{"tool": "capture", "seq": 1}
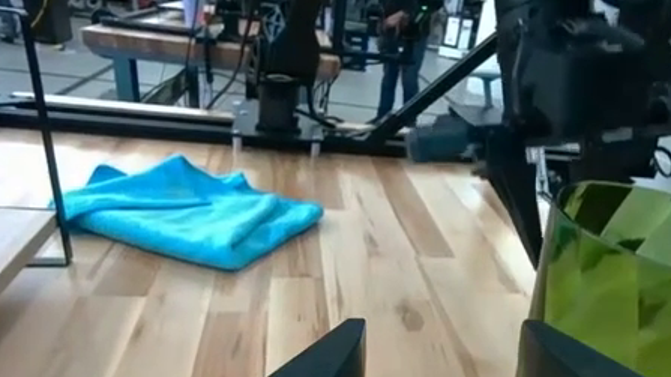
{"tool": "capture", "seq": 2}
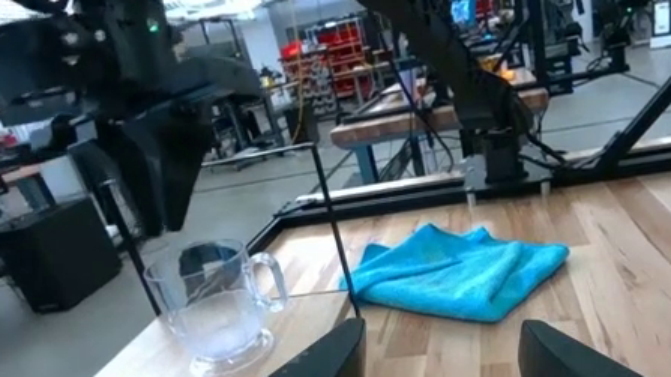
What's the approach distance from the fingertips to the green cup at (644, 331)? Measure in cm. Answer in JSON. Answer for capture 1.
{"result_cm": 6.5}
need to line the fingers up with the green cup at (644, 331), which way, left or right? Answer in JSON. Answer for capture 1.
{"result": "right"}
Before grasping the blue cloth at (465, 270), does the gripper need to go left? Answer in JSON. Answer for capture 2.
{"result": false}
